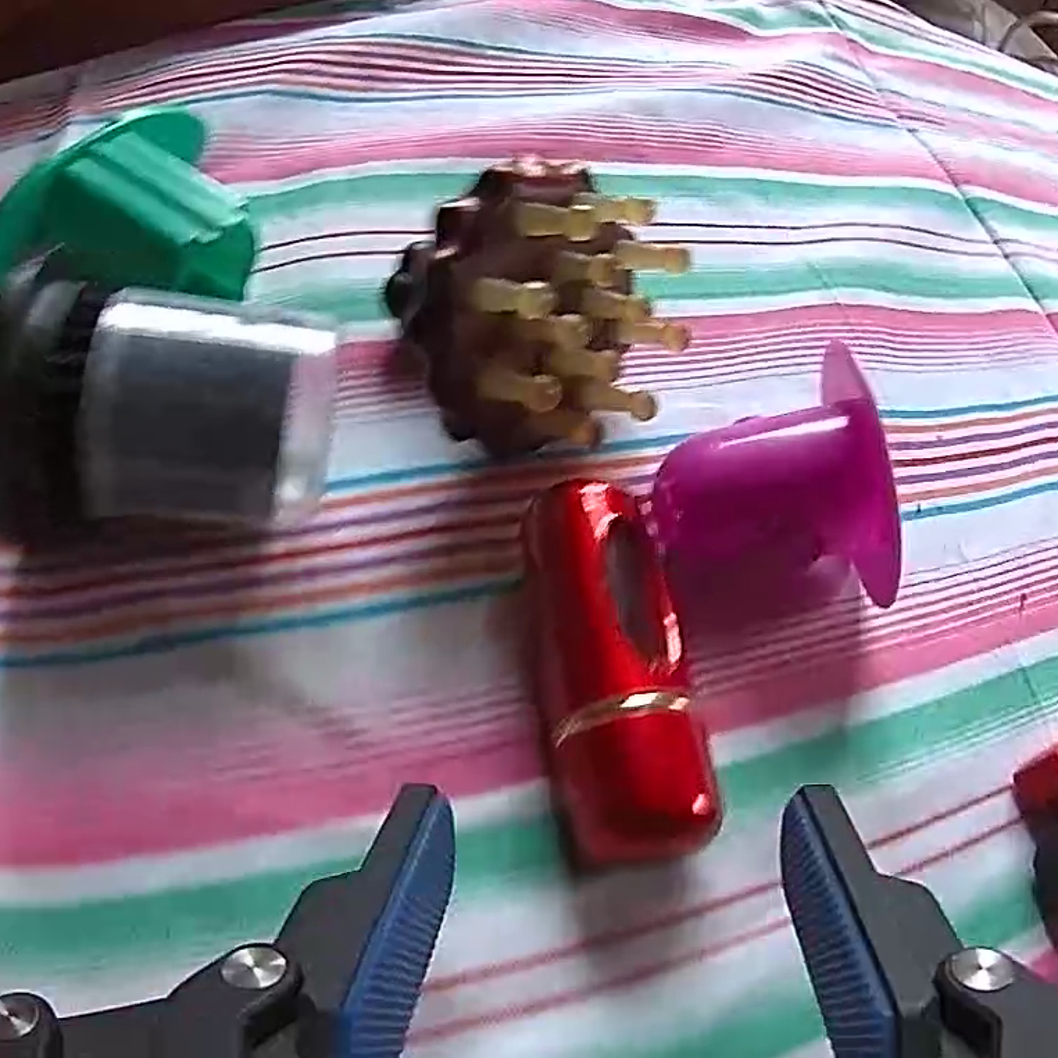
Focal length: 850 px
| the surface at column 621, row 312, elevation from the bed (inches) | 1.3 |
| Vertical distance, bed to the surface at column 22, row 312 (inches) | 2.0 |
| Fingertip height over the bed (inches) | 0.8 |
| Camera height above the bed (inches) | 5.8 |
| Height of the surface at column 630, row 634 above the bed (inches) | 0.8 |
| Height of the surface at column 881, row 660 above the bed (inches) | 0.0 |
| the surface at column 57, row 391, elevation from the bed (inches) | 1.7 |
